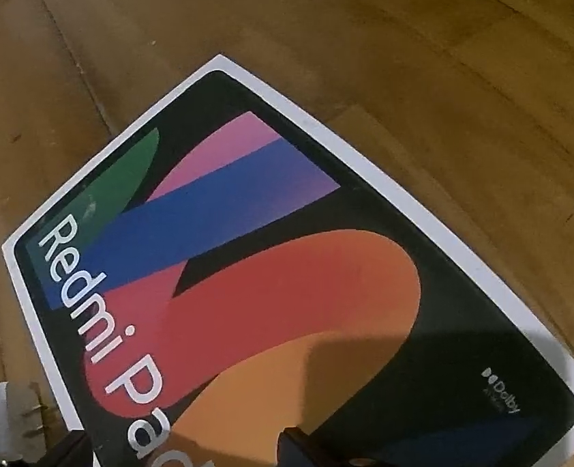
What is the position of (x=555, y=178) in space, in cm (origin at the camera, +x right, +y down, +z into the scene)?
(14.6, -3.5, 24.9)

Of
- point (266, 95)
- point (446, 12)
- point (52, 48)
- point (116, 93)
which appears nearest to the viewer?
point (266, 95)

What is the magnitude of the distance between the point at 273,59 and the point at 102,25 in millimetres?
229

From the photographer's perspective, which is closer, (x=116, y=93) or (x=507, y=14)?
(x=507, y=14)

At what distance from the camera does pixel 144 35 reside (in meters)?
0.44

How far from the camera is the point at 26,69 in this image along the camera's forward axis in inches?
19.26

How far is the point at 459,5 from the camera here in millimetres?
340

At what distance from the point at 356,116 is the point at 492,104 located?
84 millimetres

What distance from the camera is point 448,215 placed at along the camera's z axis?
25.5cm

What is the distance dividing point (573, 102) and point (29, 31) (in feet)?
1.90

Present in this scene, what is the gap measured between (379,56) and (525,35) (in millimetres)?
107

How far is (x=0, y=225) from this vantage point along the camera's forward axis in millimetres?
365

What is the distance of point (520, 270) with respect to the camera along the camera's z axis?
23.0 centimetres

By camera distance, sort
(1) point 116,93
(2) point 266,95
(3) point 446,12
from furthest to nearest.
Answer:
(1) point 116,93 > (3) point 446,12 > (2) point 266,95

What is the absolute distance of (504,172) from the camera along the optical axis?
0.26 metres

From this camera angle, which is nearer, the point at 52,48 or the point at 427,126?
the point at 427,126

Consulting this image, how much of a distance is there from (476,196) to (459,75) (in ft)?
0.31

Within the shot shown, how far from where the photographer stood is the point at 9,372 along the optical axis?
0.934 ft

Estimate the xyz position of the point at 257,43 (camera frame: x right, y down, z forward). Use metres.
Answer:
(-0.017, -0.146, 0.376)

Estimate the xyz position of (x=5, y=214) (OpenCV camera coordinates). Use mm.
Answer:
(-222, -22, 370)

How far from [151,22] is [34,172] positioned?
0.18 metres

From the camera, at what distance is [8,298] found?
319 millimetres
